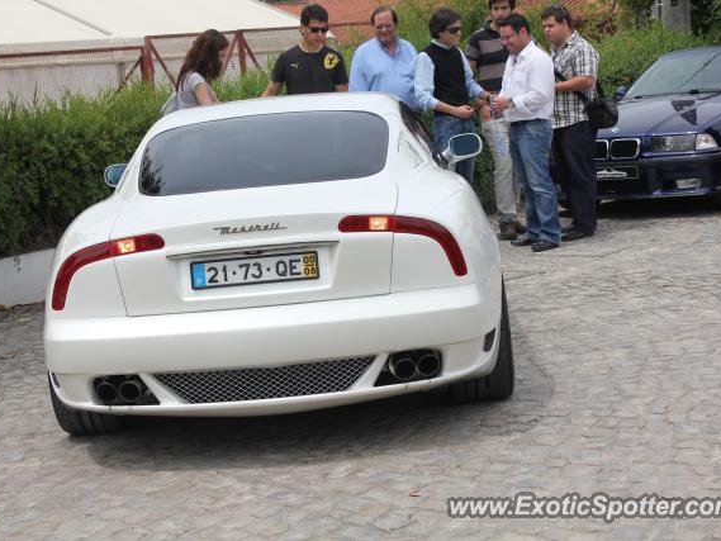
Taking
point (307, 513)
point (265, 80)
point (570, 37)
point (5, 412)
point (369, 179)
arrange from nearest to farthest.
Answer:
point (307, 513) < point (369, 179) < point (5, 412) < point (570, 37) < point (265, 80)

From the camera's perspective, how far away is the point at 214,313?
5.44 metres

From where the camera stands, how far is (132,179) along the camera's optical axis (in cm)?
637

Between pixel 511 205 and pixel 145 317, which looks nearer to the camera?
pixel 145 317

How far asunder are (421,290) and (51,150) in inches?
224

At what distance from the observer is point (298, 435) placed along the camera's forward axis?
6056 millimetres

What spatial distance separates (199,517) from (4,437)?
6.37ft

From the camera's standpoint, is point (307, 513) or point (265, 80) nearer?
point (307, 513)

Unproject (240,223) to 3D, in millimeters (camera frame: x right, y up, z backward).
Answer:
(-477, 186, -5422)

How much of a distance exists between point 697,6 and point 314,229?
1920 centimetres

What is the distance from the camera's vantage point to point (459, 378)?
18.6ft

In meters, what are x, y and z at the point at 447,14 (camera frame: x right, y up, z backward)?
(0.70, 2.06, -11.04)

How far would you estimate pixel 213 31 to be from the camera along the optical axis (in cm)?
955

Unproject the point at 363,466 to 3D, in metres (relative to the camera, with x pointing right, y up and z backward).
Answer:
(0.01, -0.78, -5.42)

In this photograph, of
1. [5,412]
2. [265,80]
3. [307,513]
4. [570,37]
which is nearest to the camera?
[307,513]

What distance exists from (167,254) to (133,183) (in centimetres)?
96

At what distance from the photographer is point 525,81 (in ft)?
34.8

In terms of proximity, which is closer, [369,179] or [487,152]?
[369,179]

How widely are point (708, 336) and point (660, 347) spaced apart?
1.12 ft

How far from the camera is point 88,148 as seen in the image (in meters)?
10.8

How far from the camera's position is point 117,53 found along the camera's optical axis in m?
21.0

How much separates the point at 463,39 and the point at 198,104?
63.8ft

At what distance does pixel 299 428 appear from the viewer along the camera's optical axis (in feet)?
20.2
